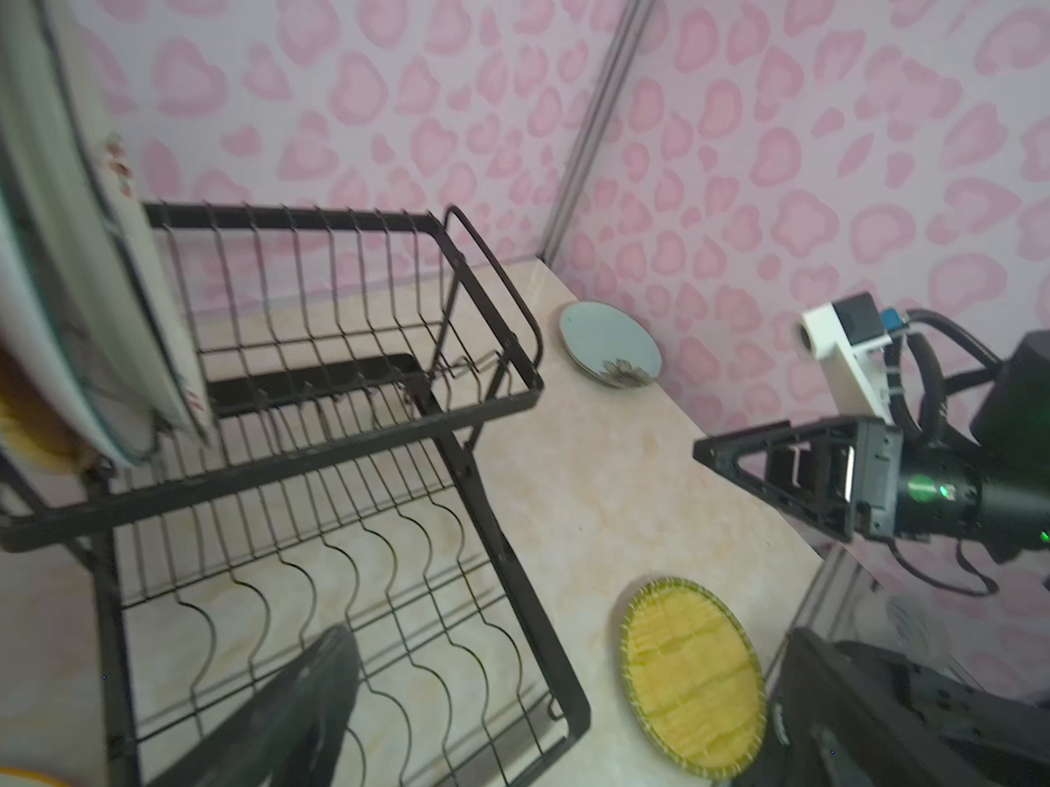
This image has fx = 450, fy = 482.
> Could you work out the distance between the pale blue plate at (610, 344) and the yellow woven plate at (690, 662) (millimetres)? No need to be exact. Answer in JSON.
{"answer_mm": 487}
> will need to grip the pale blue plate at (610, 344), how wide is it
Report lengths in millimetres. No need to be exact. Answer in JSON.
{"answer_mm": 197}
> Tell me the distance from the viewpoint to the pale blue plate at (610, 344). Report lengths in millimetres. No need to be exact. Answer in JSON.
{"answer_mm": 810}
